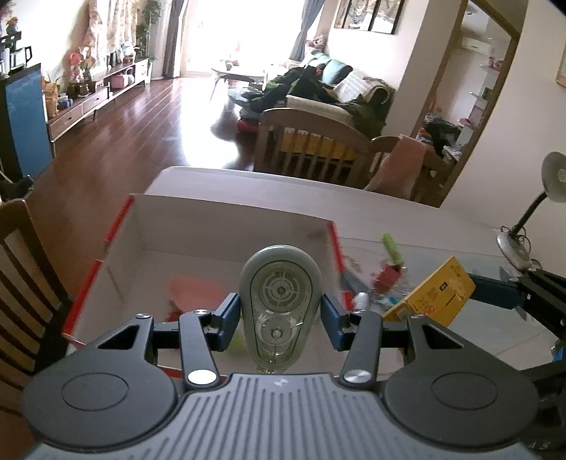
depth from camera for the spot at pixel 318,61
Use m.
about 3.2 m
Need to know if the spot at pixel 427,187 is further from the camera than the spot at pixel 256,317. Answer yes or no.
yes
Estimate how far from the lens the spot at pixel 444,57 is. Use m.
about 1.5 m
Where along the depth axis is the spot at pixel 355,86, counting from the camera? Use m.
about 2.0 m
What depth would a depth sensor at the camera report for the spot at pixel 198,61? Use m.
about 3.8 m
What depth does the camera see the spot at pixel 78,134 at? Use m.
about 2.0 m
